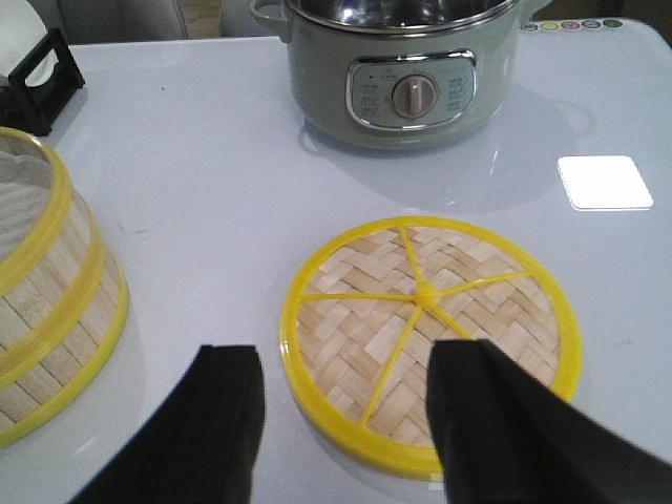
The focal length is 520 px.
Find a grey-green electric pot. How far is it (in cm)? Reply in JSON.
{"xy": [391, 74], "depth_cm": 45.9}
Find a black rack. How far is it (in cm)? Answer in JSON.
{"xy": [28, 109], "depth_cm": 59.4}
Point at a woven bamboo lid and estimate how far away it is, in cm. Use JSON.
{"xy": [400, 284], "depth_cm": 38.9}
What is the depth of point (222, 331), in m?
0.41
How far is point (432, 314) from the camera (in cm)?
36.6
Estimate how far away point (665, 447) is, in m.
0.33
